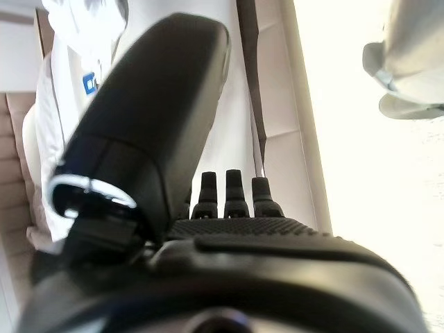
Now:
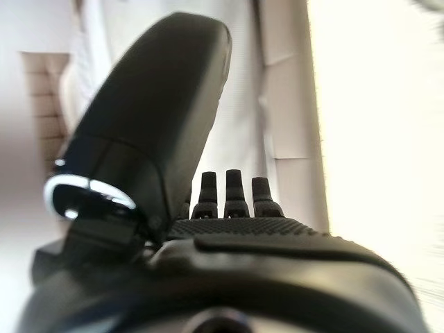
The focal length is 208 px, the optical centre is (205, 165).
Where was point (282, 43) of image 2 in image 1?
[286, 110]
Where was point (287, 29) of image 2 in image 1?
[291, 95]
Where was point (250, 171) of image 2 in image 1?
hidden
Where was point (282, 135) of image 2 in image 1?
[295, 207]
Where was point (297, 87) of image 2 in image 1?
[307, 156]
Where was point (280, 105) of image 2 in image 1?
[290, 174]
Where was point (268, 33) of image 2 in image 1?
[270, 99]
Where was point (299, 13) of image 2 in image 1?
[301, 78]
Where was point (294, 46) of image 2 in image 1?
[300, 113]
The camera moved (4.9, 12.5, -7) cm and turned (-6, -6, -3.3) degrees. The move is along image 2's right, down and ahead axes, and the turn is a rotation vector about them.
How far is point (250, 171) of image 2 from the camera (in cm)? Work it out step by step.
Same point in image 1: hidden, so can't triangulate
Depth by eye ~ 52.4 cm
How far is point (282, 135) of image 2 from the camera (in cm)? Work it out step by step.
Same point in image 1: (295, 207)
Lens distortion: small
Without the rotation = (295, 207) rotated by (6, 6, 3.3) degrees = (318, 192)
Disparity in y = 192 - 135 = 57 px
Pixels from centre = 192 - 165 = 27 px
Depth = (focal length * move down - pixels from centre * move ahead) / disparity = (208 * 12.5 - 27 * (-7)) / 57 = (2600 - (-189)) / 57 = 2789 / 57 = 48.9 cm
